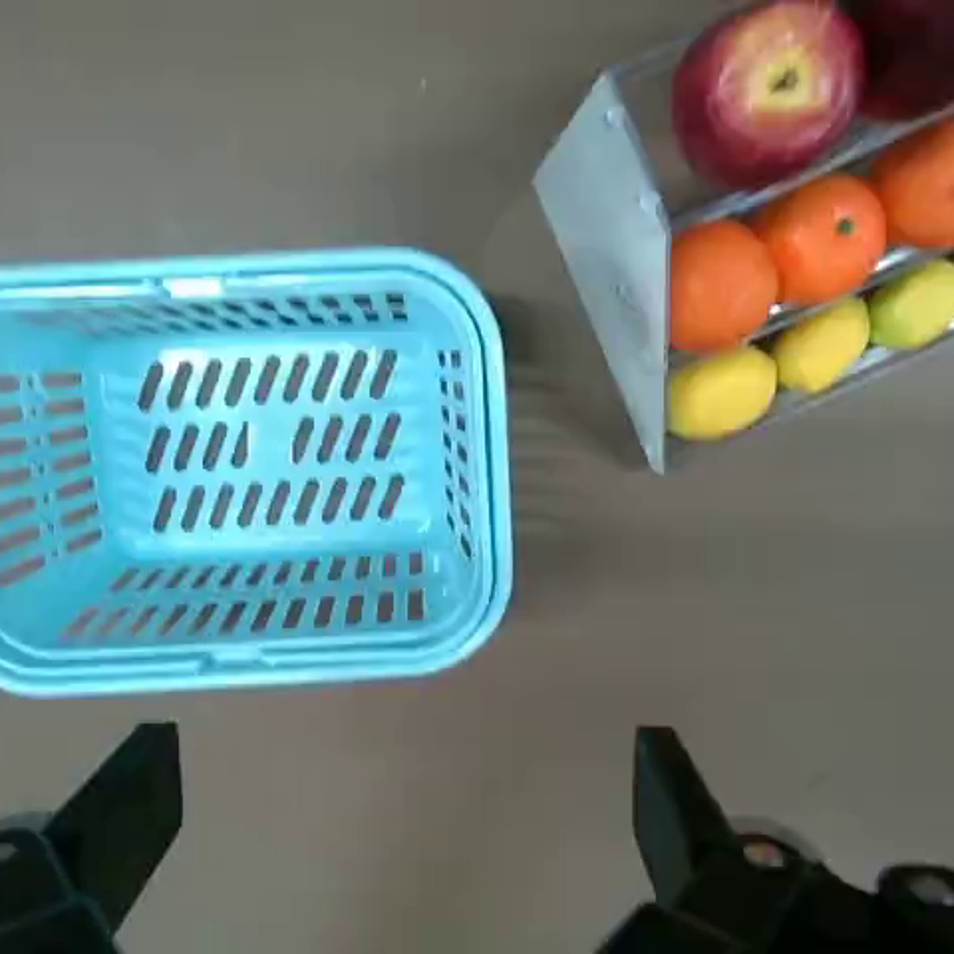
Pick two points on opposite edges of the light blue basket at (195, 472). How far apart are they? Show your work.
Real size ≈ 23.3 cm
Edges: (189, 258), (212, 687)
Apparent size = sqrt((212 - 189)^2 + (687 - 258)^2) = 430 px
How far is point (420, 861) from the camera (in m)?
0.66
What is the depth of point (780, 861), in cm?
9.4
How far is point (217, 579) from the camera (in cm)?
55.0
